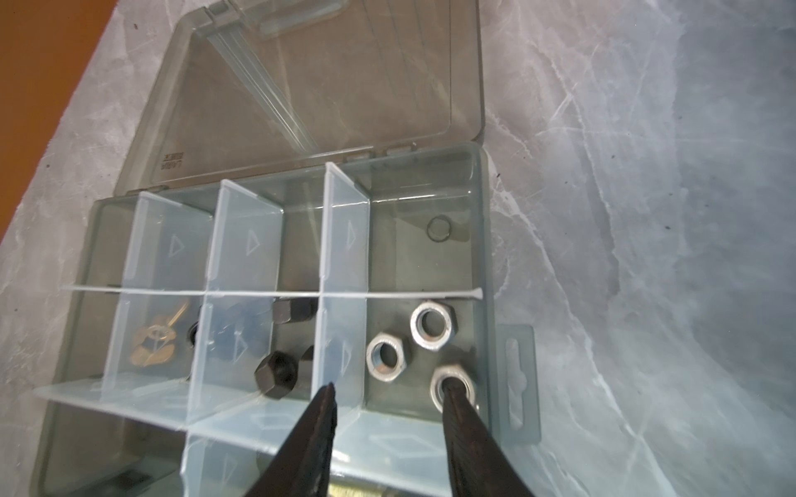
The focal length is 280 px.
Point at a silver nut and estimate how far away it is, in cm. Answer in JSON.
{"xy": [432, 342], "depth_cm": 15.2}
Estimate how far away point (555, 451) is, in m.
0.138
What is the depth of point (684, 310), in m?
0.132
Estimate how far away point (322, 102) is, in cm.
22.7
